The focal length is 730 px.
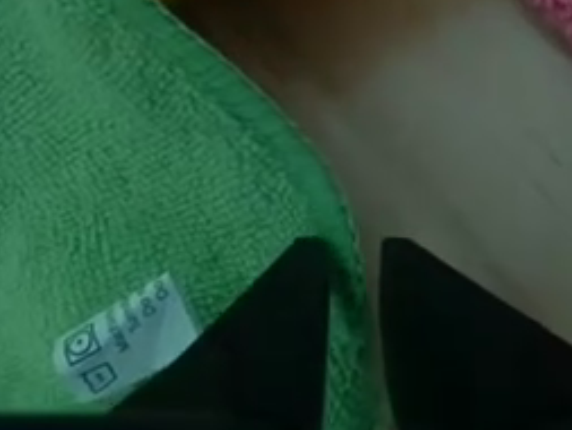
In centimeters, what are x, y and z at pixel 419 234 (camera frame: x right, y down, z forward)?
(2.3, 0.3, 12.6)

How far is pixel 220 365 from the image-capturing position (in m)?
0.067

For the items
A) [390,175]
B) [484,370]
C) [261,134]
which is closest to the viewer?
[484,370]

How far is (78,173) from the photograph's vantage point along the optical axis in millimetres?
124

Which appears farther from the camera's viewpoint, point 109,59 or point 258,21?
point 258,21

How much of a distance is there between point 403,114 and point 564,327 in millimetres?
44

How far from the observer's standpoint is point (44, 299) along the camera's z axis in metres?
0.130

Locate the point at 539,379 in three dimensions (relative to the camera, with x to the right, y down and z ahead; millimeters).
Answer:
(22, 14, 65)

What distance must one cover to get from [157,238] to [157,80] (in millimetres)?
26

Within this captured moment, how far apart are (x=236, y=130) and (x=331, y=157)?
3.0 centimetres

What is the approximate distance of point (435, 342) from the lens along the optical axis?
0.079 m

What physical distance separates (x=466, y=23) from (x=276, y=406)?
88 millimetres

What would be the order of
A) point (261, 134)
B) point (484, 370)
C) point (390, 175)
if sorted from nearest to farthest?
point (484, 370), point (261, 134), point (390, 175)

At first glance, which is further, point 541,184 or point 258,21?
point 258,21

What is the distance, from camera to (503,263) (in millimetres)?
120

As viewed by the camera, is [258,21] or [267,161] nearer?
[267,161]

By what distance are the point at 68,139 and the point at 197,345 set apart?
0.210ft

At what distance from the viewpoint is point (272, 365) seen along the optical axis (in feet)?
0.220

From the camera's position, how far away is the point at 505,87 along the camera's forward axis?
0.122m

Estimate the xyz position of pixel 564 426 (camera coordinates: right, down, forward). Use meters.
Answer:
(0.021, 0.016, 0.057)

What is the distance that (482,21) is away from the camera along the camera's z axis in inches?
4.92

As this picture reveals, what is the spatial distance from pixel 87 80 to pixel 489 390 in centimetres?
7.9

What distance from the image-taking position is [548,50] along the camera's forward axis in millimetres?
120
